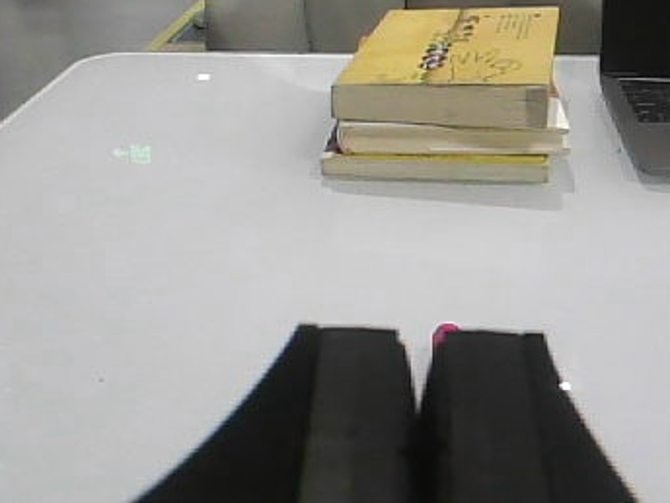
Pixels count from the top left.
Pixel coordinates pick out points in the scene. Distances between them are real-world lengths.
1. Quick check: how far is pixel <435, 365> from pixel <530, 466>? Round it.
2 centimeters.
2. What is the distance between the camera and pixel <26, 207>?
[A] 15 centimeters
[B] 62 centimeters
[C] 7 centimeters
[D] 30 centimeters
B
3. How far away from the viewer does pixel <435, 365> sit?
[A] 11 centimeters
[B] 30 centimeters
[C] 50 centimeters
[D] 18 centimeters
A
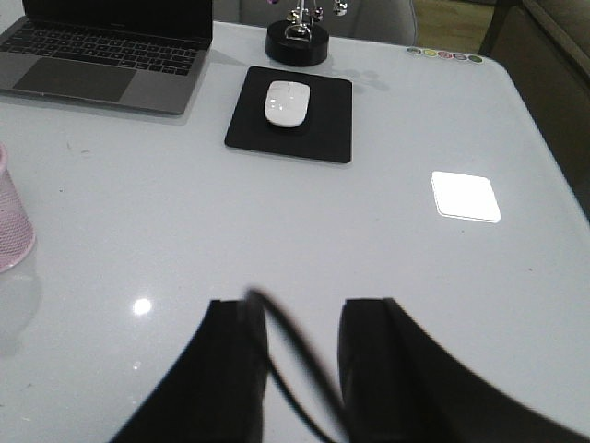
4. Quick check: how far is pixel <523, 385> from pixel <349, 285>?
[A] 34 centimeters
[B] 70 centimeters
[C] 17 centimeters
C
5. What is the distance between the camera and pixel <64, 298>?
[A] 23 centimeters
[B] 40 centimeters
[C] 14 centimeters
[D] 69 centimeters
B
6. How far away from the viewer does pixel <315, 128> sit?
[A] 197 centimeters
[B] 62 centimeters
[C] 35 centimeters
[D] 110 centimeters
B
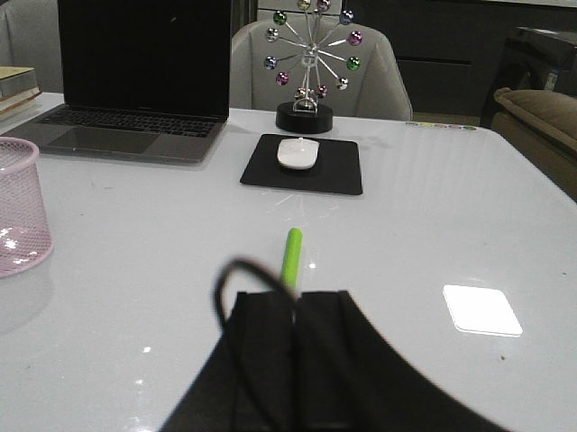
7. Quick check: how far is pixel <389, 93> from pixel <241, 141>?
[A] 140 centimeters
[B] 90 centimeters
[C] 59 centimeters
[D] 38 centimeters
D
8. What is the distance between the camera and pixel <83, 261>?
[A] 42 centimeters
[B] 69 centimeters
A
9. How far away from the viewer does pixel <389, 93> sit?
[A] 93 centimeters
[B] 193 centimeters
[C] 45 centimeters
A
